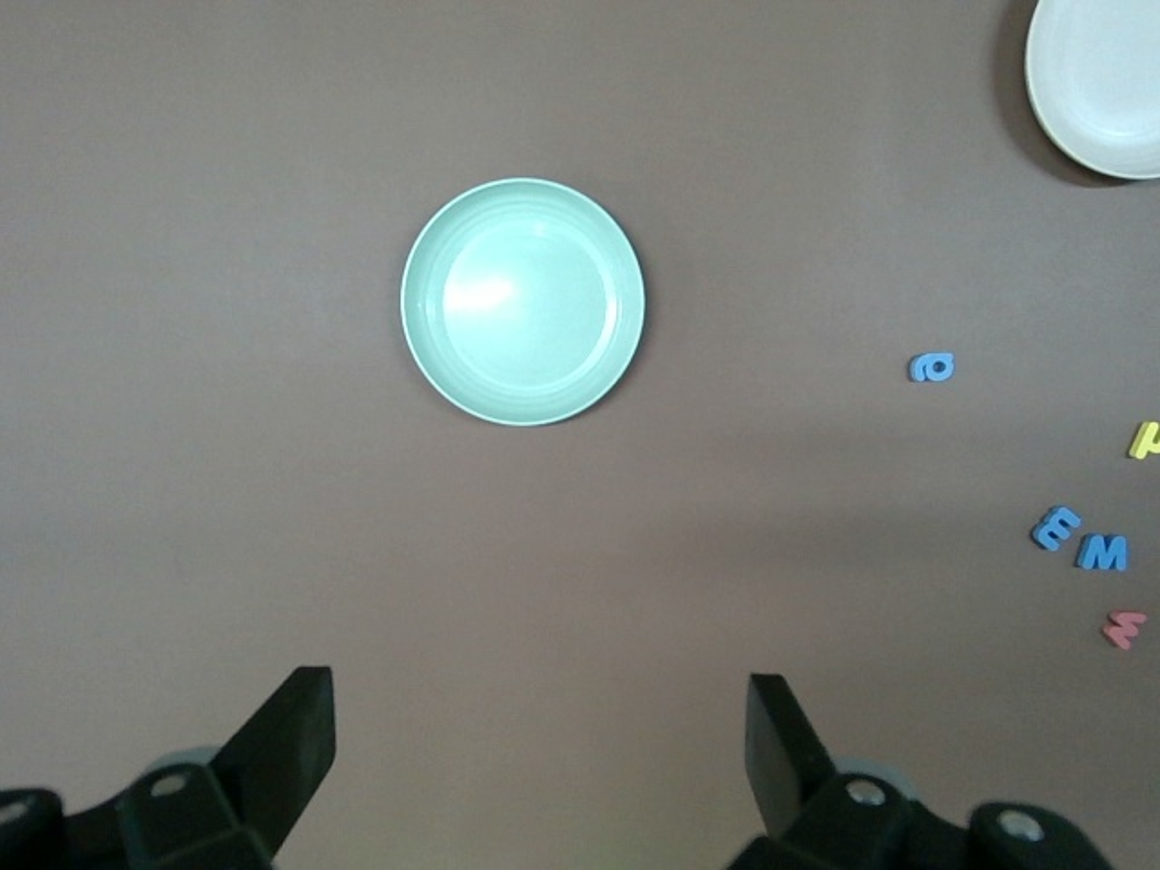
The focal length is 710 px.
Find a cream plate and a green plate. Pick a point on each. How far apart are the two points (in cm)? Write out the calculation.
Cream plate: at (1095, 82), depth ~ 56.0 cm
Green plate: at (522, 303), depth ~ 59.3 cm
Offset in the image plane ~ 49.3 cm
Depth offset = 59.3 - 56.0 = 3.3 cm
Straight-line distance = sqrt(offset in the image plane**2 + depth offset**2) = sqrt(49.3**2 + 3.3**2) = 49.4 cm
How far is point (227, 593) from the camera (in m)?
0.636
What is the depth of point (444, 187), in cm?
58.5
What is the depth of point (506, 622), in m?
0.637
